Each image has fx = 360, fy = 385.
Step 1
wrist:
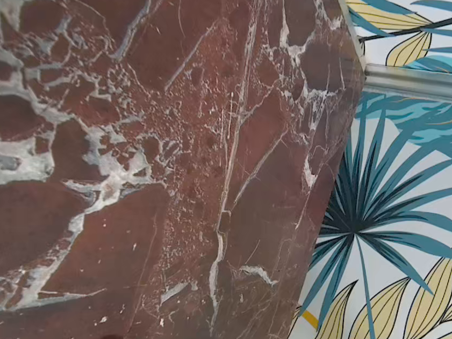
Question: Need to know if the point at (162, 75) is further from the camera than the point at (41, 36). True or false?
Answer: True

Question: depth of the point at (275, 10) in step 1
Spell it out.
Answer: Fourteen inches

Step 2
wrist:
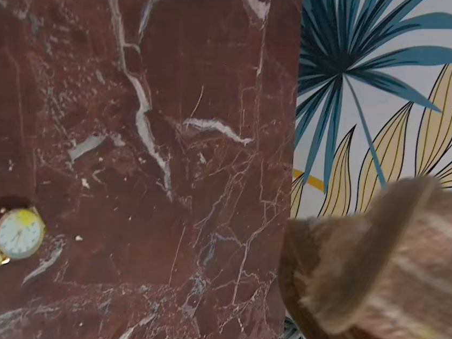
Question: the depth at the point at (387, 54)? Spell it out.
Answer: Twenty-two inches

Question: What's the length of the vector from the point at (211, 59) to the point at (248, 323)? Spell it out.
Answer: Fourteen inches

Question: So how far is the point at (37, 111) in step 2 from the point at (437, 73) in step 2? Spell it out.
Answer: Twenty inches

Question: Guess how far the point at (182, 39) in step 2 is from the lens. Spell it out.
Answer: Fourteen inches

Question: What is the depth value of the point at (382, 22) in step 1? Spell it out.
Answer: Twenty-one inches

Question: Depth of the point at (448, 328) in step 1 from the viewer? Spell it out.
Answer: Twenty-one inches

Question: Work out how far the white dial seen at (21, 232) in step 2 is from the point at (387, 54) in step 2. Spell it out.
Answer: Twenty-one inches

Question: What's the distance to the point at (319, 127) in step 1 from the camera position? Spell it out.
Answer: Twenty inches

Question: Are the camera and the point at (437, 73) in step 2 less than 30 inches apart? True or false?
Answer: True

